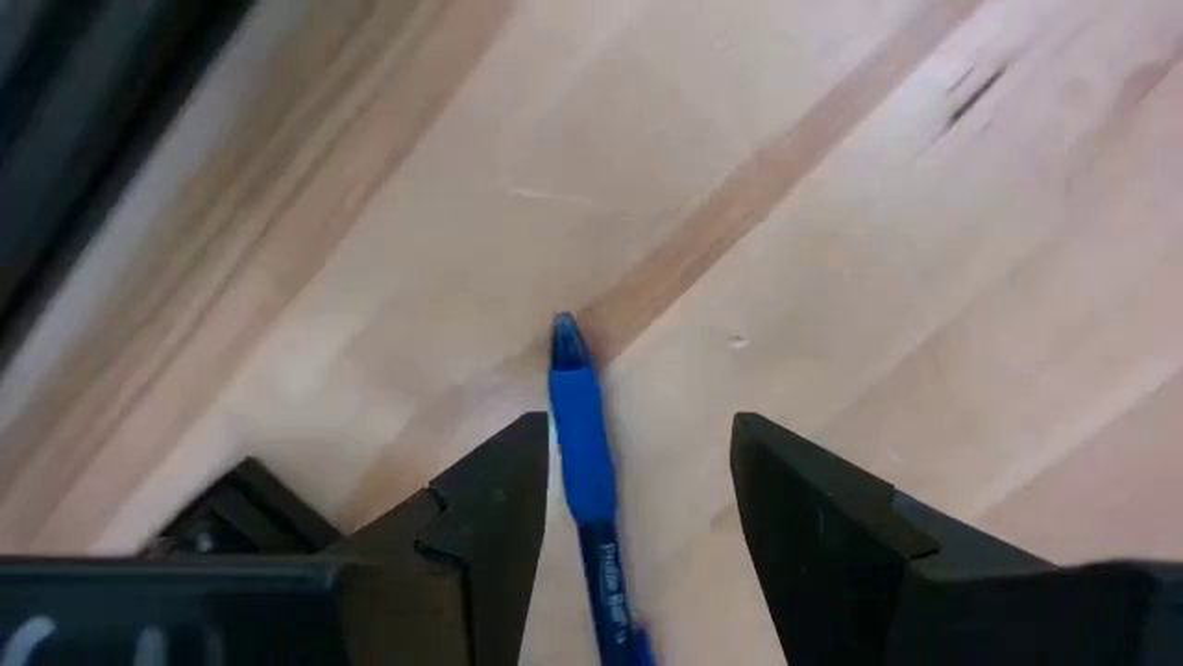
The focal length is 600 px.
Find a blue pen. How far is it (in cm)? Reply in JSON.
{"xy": [590, 470], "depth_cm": 12.4}
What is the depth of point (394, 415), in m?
0.129
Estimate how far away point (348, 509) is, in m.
0.137
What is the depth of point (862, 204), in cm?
11.4
